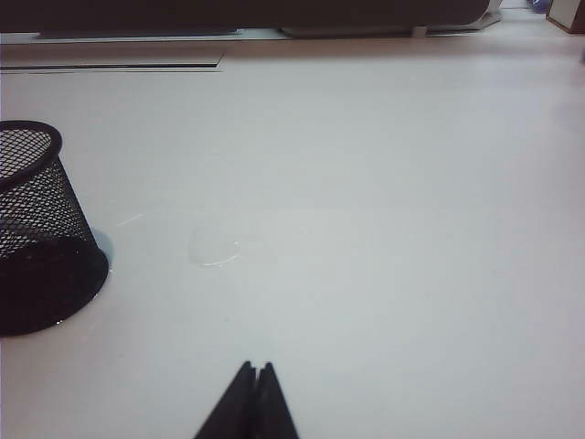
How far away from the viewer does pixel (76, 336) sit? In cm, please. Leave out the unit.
24.9

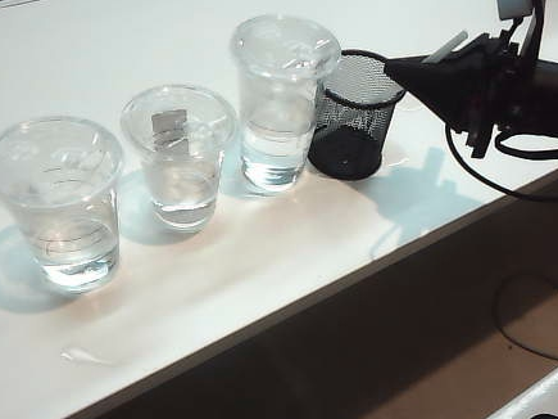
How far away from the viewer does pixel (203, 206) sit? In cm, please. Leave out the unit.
53.7

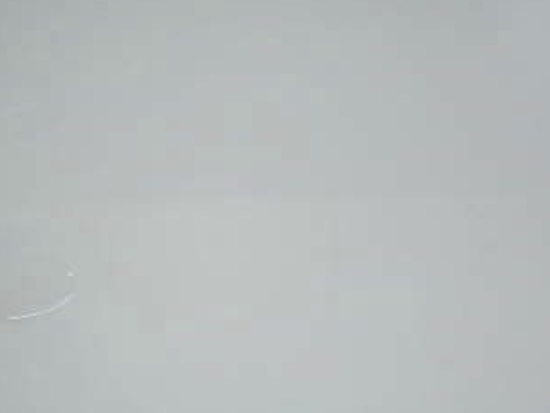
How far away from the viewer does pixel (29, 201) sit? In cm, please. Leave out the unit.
33.9

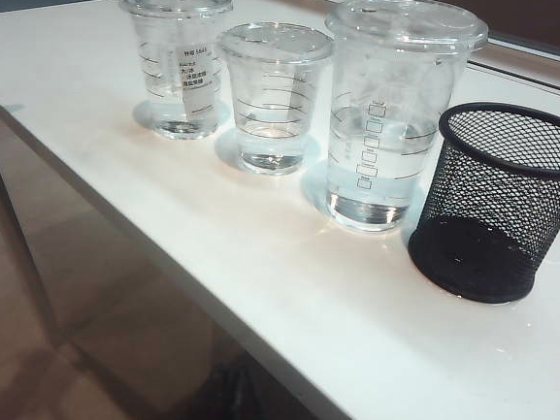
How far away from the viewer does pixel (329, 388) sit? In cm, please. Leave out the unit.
23.1

